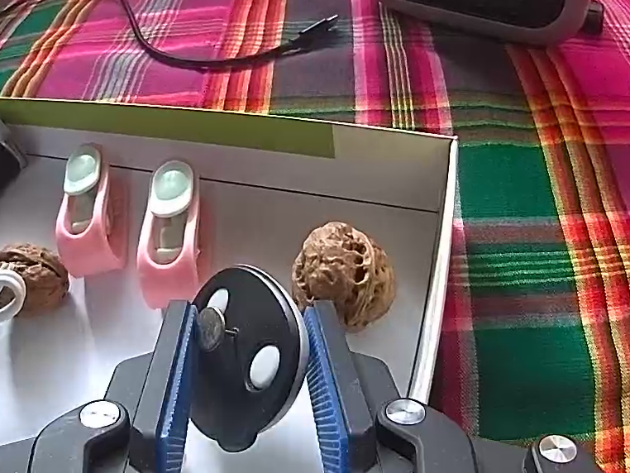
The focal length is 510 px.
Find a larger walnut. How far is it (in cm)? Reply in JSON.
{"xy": [344, 274], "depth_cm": 12.5}
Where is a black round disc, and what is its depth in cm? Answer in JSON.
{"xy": [245, 356], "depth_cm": 10.9}
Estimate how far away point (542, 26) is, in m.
0.19
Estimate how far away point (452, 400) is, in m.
0.12
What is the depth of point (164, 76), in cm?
24.1
